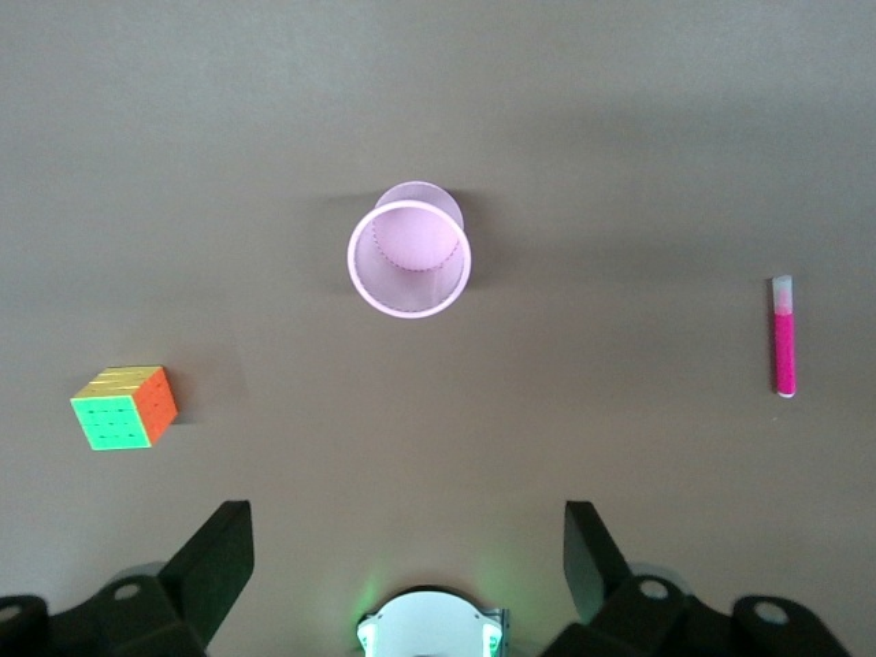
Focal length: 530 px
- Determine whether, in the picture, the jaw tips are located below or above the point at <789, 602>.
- above
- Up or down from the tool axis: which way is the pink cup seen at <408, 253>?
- up
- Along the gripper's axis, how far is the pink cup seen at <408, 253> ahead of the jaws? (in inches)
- 12.8 in
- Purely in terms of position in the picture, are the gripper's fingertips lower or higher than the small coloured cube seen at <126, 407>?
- lower
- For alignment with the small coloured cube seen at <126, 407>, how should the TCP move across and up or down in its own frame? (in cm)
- left: 28.6 cm, down: 3.5 cm
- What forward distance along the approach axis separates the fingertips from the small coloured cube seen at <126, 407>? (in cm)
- 32.7 cm
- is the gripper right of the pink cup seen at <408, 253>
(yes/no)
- yes
